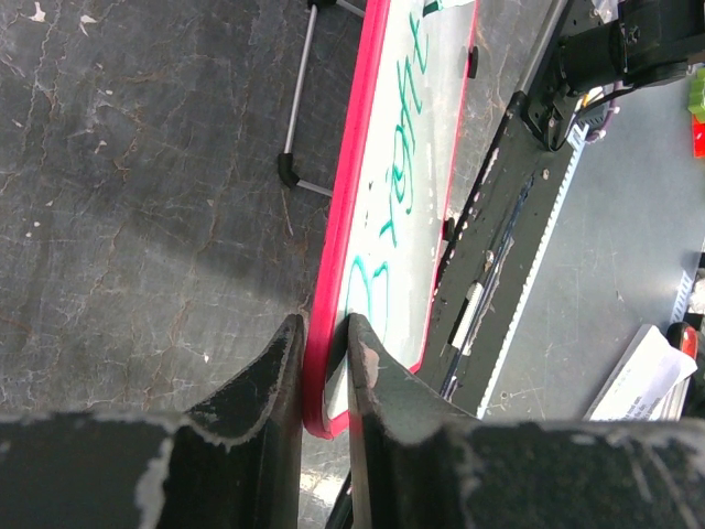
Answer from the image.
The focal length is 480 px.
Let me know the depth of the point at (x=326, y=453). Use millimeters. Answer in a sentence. Measured from the camera, the point at (x=326, y=453) is 383 millimeters away.
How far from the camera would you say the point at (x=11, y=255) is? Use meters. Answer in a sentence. The depth of the point at (x=11, y=255) is 0.255 meters.
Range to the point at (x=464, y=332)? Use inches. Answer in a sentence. From the lens, the point at (x=464, y=332) is about 18.6 inches away.
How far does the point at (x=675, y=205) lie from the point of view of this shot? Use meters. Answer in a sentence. From the viewpoint of this photo, the point at (x=675, y=205) is 0.749 meters away.
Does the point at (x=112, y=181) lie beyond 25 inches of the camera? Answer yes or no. no
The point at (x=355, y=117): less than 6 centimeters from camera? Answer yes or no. no
